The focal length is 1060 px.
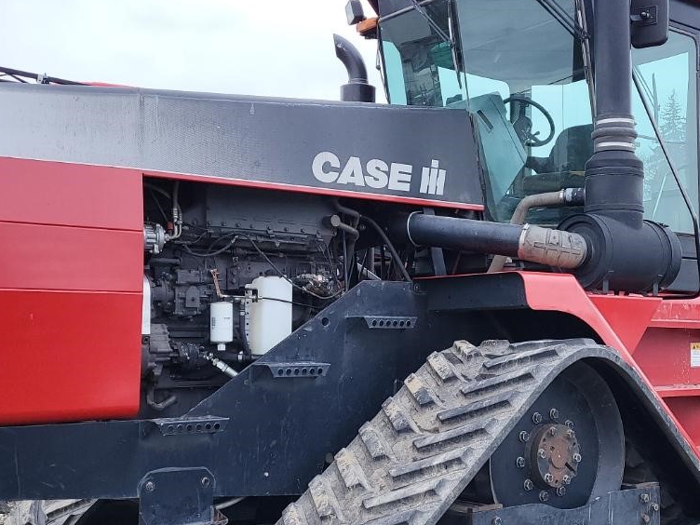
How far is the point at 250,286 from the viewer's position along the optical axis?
13.0 feet

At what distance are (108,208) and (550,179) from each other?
83.1 inches

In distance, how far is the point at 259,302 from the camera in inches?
156

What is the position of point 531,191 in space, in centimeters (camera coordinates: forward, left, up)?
(474, -81, 32)

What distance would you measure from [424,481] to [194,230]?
123cm

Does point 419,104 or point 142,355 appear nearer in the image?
point 142,355

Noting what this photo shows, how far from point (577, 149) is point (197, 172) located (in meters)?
1.89

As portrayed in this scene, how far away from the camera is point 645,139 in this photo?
5143mm

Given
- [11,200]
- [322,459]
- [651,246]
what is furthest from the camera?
[651,246]

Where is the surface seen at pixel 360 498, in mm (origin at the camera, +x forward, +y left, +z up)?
(3460, -36, -772)

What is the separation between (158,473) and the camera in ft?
11.8

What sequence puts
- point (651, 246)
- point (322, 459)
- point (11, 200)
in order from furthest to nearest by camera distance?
1. point (651, 246)
2. point (322, 459)
3. point (11, 200)

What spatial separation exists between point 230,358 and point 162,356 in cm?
29

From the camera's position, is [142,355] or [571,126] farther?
[571,126]

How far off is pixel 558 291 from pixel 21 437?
1997mm

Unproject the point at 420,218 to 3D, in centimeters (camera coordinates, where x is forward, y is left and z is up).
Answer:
(422, -28, 18)

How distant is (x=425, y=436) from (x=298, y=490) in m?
0.60

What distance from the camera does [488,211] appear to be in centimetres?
464

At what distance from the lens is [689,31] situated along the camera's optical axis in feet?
17.8

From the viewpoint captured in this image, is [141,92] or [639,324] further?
[639,324]

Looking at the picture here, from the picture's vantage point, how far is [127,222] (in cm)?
354

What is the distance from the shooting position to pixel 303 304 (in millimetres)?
4149

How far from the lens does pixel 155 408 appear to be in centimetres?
381
